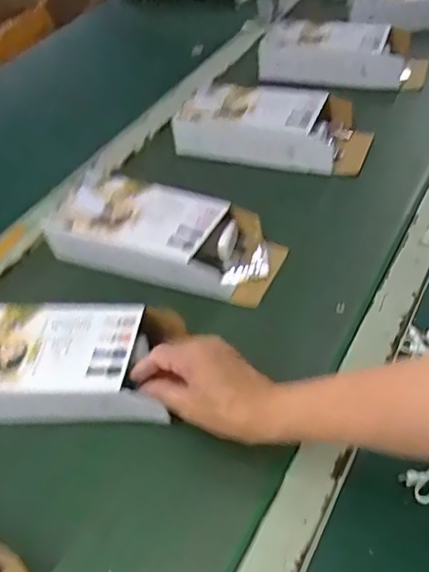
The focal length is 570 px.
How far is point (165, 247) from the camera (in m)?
0.59
